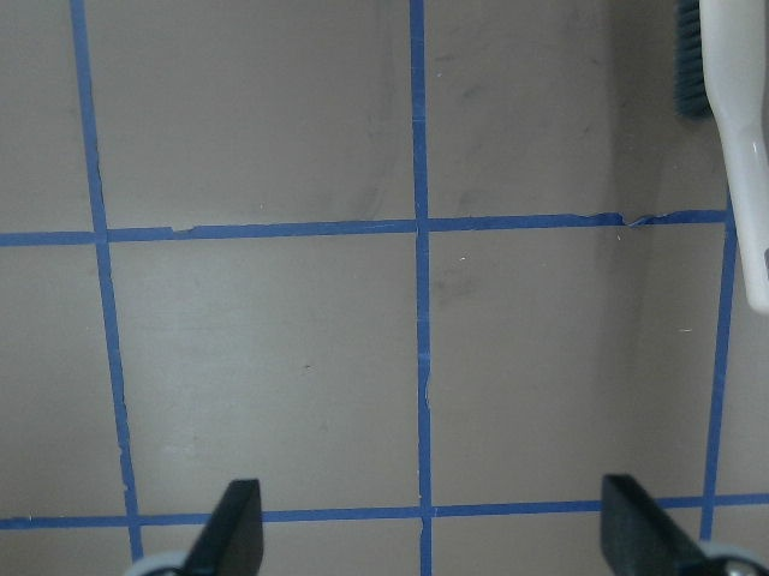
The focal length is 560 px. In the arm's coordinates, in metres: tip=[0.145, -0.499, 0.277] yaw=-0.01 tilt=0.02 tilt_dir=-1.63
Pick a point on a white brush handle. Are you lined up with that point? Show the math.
White brush handle: pixel (733, 24)
Spot straight below the gripper: (403, 321)
Offset right in the image ≈ 0.209 m
Offset up in the image ≈ 0.200 m
Image right, in the arm's axes = (cos(yaw), sin(yaw)) = (cos(-0.01), sin(-0.01)) = (1.000, -0.010)
Image up, in the arm's axes = (-sin(yaw), cos(yaw)) = (0.010, 1.000)
Move = offset right × image right + offset up × image up = 0.209 × (1.000, -0.010) + 0.200 × (0.010, 1.000) = (0.211, 0.198) m
Target = tip + move = (0.145, -0.499) + (0.211, 0.198) = (0.356, -0.301) m
Length of the move = √(0.211² + 0.198²) = 0.289 m
Lined up (within 0.02 m)? 0.289 ≥ 0.02, so no
